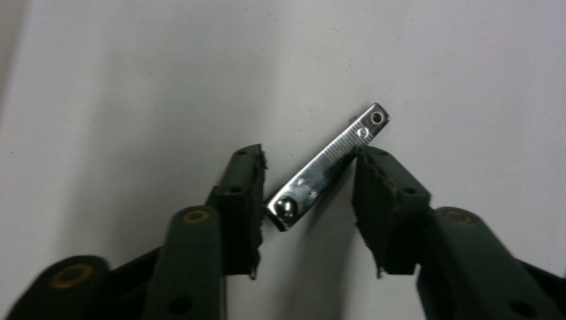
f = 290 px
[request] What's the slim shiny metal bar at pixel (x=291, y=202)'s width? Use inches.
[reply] 0.4 in.
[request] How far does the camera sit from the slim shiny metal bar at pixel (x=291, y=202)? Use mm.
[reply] 101 mm.
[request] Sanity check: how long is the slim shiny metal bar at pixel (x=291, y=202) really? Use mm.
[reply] 58 mm.
